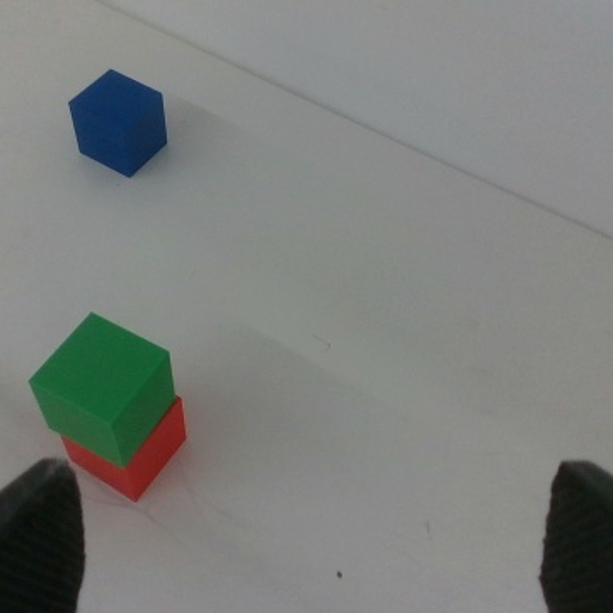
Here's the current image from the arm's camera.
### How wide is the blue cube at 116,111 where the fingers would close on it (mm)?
68 millimetres.

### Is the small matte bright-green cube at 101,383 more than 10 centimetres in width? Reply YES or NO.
NO.

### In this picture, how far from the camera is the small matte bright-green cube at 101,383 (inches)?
15.3 inches.

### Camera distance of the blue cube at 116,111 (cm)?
57.7 centimetres.

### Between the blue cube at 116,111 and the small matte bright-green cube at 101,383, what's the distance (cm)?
26.7 centimetres.

